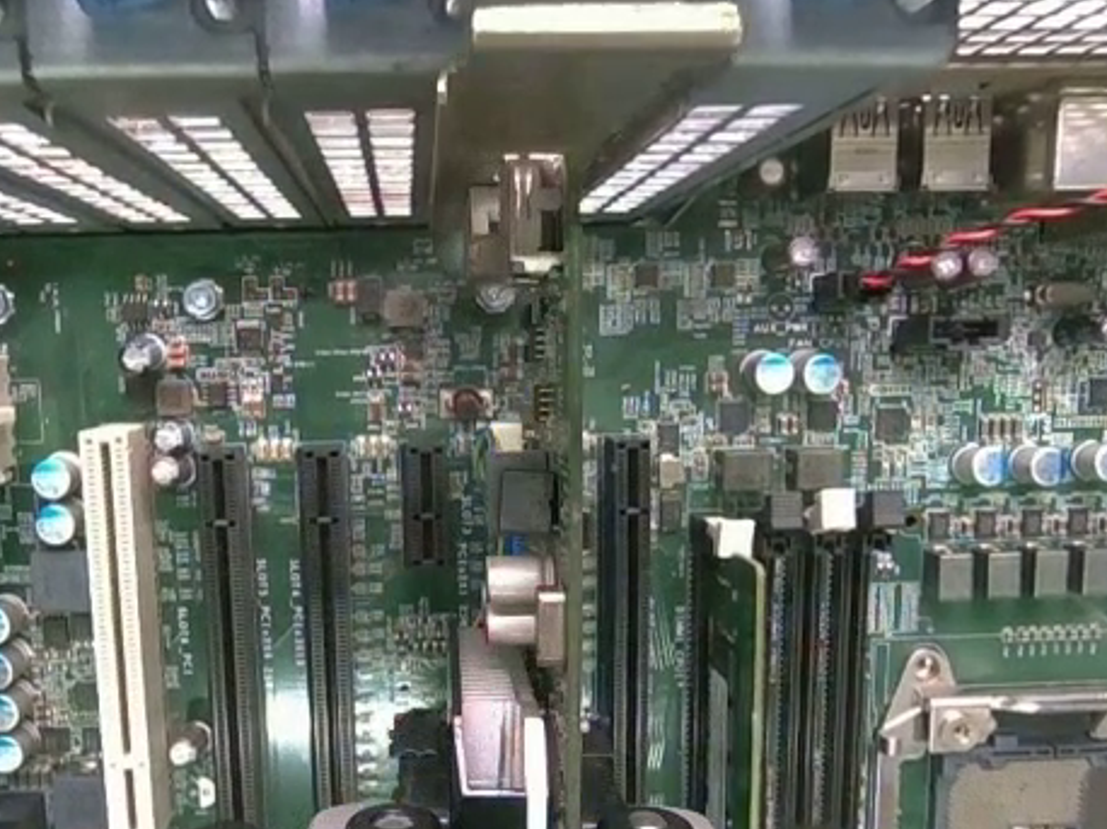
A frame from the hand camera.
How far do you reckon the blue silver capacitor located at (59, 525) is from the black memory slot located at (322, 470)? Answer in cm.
5.3 cm
